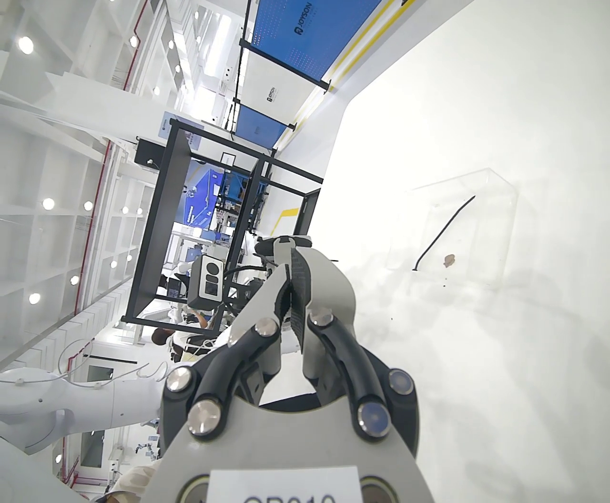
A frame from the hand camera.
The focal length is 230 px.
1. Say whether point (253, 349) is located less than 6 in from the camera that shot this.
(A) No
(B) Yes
B
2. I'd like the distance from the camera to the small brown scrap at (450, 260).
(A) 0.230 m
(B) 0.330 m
A
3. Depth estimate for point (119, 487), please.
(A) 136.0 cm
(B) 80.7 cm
B
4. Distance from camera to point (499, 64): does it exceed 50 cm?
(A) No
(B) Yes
A
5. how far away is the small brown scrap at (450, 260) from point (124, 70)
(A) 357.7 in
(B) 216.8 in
B
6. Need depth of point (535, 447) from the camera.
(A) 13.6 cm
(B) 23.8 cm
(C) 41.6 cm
A
